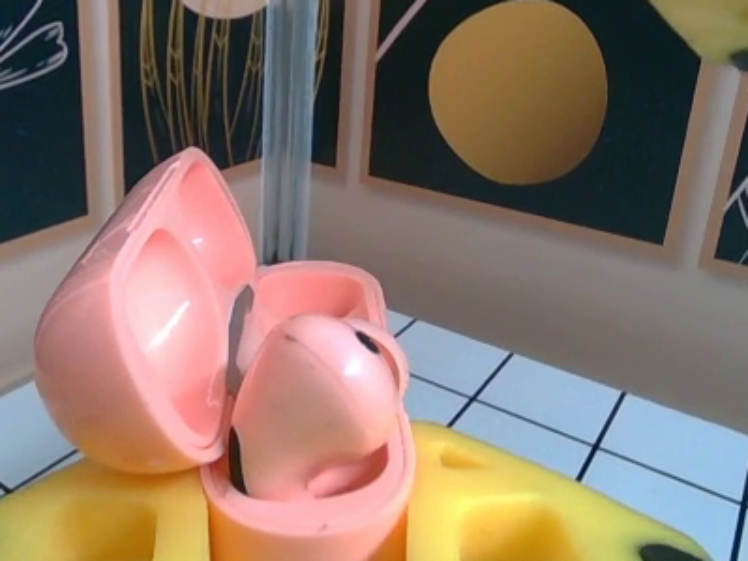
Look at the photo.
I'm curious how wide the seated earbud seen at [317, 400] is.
approx. 1.6 cm
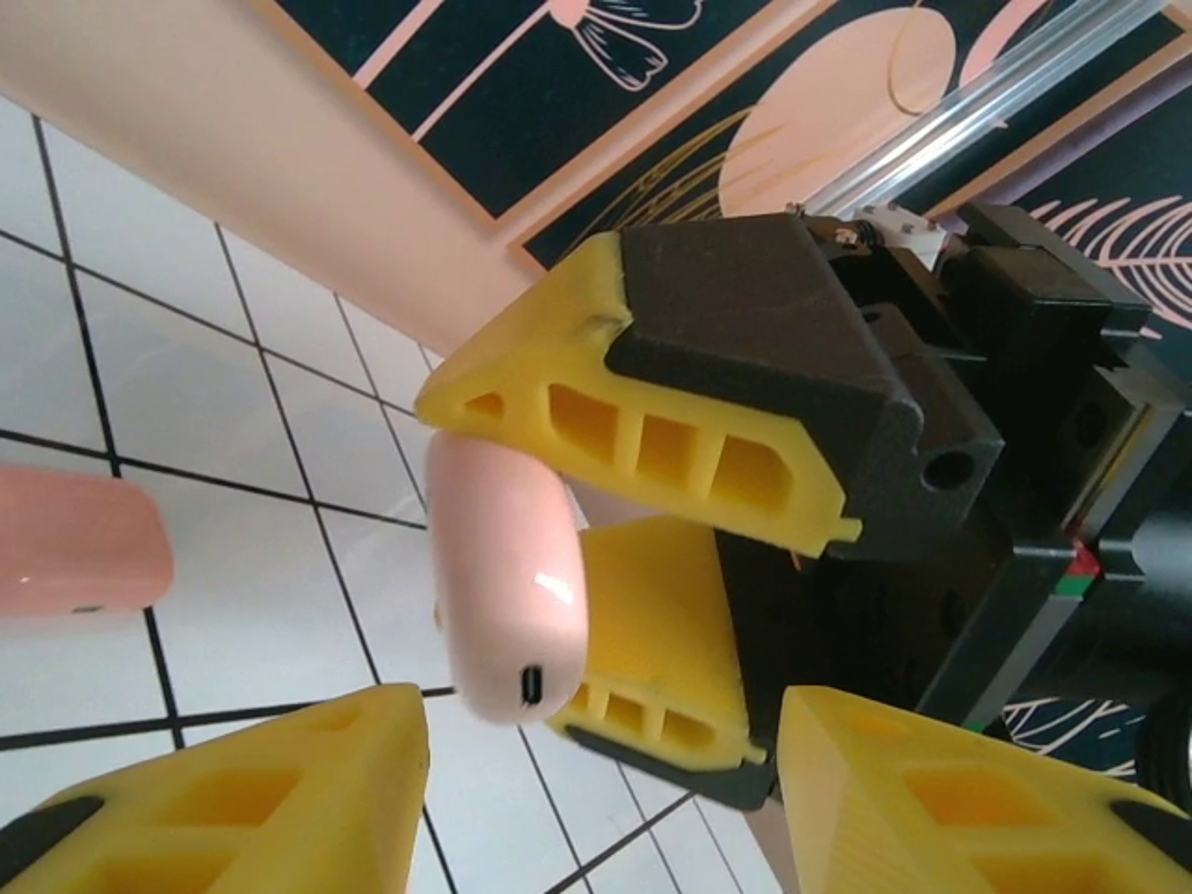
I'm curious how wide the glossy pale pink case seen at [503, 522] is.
approx. 2.0 cm
